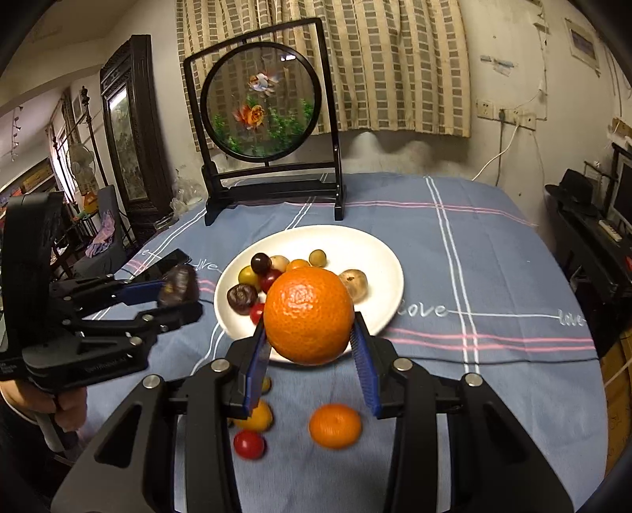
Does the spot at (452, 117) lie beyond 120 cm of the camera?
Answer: No
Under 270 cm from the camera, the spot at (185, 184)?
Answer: Yes
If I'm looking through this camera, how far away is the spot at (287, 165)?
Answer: Looks like 53.3 cm.
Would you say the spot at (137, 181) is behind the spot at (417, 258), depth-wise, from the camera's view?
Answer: Yes
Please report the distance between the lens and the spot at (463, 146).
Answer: Maybe 86.9 cm.
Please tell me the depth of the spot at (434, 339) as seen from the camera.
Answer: About 24.0 cm from the camera.
